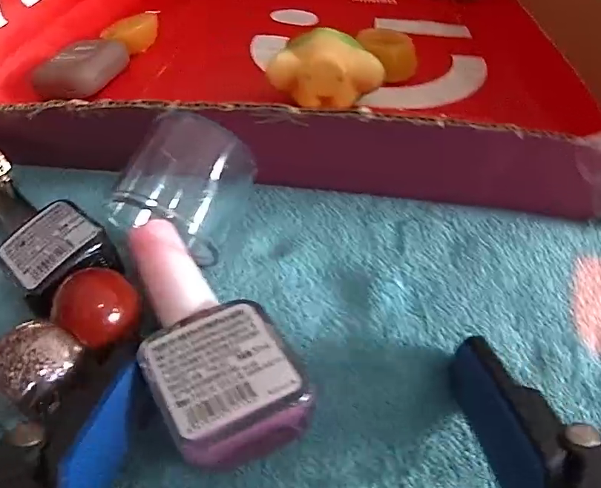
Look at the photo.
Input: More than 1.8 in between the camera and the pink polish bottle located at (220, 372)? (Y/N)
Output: Y
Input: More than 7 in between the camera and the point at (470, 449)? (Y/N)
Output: N
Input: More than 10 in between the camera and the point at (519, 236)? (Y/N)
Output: N
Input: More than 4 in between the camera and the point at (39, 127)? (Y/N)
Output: Y
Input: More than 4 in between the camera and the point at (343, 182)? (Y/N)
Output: Y
